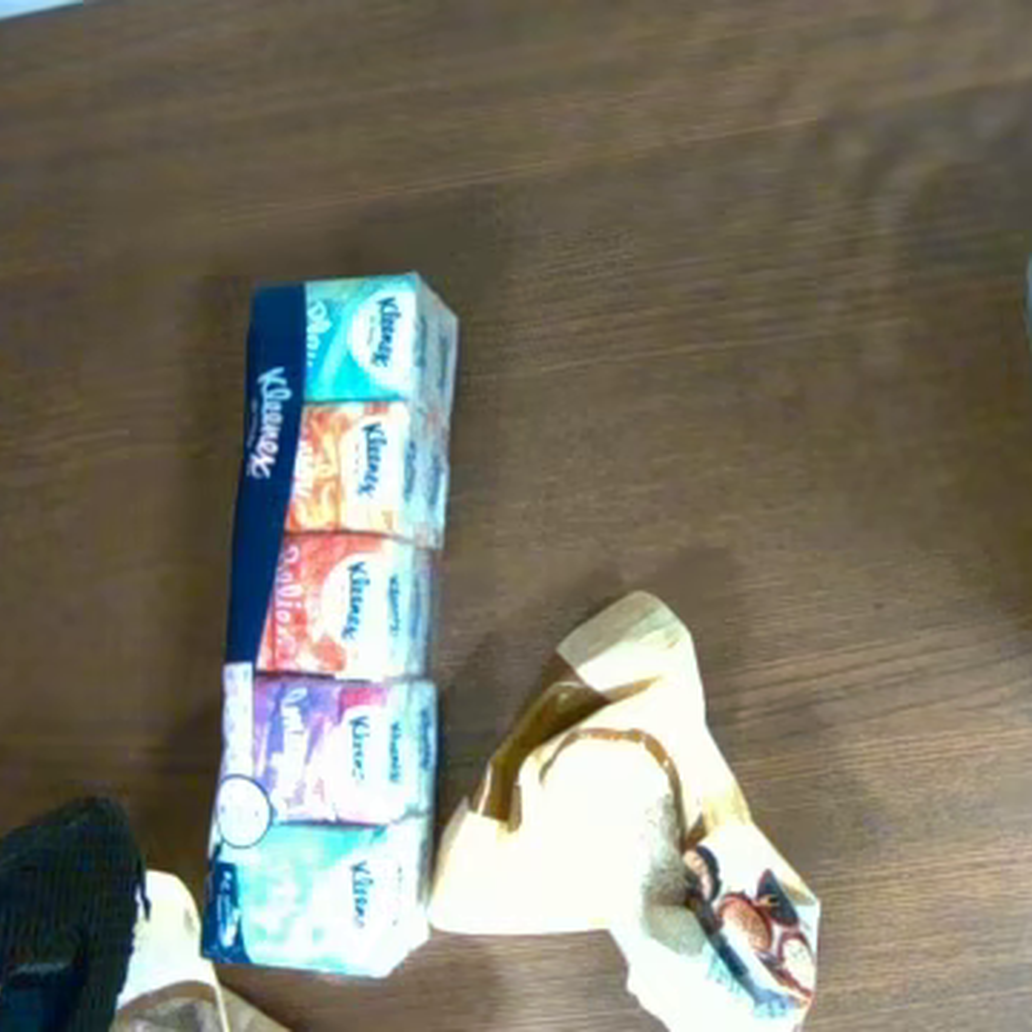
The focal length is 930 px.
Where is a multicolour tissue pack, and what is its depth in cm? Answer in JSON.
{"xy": [325, 798], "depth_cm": 34.3}
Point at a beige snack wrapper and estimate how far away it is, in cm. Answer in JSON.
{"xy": [606, 841], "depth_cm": 35.4}
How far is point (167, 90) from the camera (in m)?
0.47
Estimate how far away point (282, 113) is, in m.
0.46
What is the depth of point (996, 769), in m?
0.38
